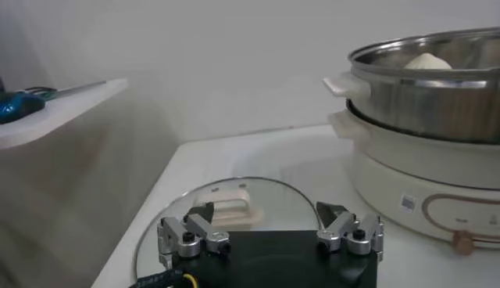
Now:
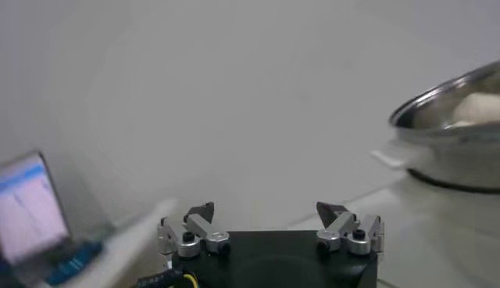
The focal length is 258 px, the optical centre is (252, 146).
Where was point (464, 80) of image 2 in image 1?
[425, 40]
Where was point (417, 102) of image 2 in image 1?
[379, 49]
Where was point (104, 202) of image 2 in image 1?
[46, 65]
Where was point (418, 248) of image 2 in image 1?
[332, 173]
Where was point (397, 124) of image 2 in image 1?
[356, 60]
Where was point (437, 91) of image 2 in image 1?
[400, 43]
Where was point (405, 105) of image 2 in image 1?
[368, 47]
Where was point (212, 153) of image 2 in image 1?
[176, 45]
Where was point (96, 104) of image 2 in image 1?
out of view
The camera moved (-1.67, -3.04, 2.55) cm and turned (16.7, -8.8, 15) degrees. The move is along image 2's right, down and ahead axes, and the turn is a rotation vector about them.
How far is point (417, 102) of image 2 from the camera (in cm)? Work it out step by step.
Same point in image 1: (379, 49)
Lens distortion: small
Corrected for the turn = (379, 49) rotated by (-16.7, 8.8, -15) degrees = (398, 89)
Disparity in x = 398 - 417 = -19 px
Pixels from centre = 398 - 252 = 146 px
Depth = (focal length * move right - pixels from centre * move ahead) / disparity = (258 * (-1.67) - 146 * 2.55) / (-19) = (-430.86 - 372.3) / (-19) = -803.16 / (-19) = 42.3 cm
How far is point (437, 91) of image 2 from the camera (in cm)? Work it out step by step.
Same point in image 1: (400, 43)
Lens distortion: small
Corrected for the turn = (400, 43) rotated by (-16.7, 8.8, -15) degrees = (417, 78)
Disparity in x = 417 - 437 = -20 px
Pixels from centre = 417 - 252 = 165 px
Depth = (focal length * move right - pixels from centre * move ahead) / disparity = (258 * (-1.67) - 165 * 2.55) / (-20) = (-430.86 - 420.75) / (-20) = -851.61 / (-20) = 42.6 cm
